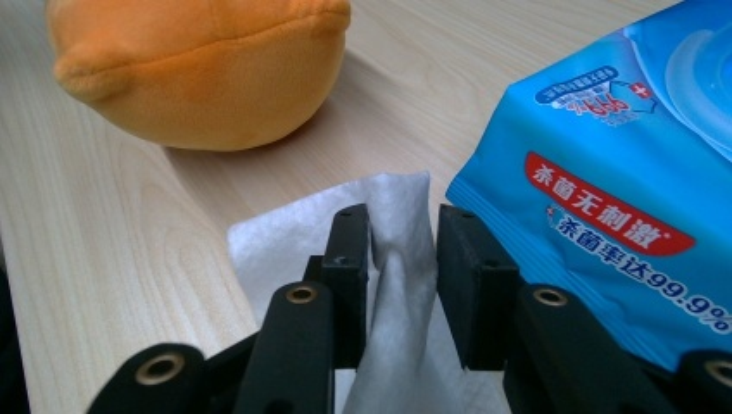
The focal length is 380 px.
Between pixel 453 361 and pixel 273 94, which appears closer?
pixel 453 361

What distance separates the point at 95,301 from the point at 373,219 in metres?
0.138

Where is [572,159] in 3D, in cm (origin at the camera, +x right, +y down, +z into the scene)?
(6.2, -1.4, 11.2)

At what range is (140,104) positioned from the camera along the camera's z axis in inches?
5.61

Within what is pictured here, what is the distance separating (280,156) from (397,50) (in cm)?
11.7

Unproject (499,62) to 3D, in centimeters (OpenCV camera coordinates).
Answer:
(8.6, -9.2, 24.0)

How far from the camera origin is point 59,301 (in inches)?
6.36

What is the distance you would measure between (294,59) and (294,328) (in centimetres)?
12.5

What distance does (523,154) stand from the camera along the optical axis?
124 millimetres

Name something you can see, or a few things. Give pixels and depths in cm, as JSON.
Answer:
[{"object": "wipe", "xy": [397, 226], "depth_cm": 9.7}]

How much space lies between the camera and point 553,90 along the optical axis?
4.86 inches

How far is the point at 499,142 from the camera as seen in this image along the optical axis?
130mm

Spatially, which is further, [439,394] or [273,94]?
[273,94]

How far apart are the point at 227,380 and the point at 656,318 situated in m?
0.109

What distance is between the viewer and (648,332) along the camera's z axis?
0.338 ft

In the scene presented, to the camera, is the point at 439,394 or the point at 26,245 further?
the point at 26,245

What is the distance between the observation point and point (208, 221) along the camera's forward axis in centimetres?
18.1

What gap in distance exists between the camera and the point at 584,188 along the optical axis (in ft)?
0.362
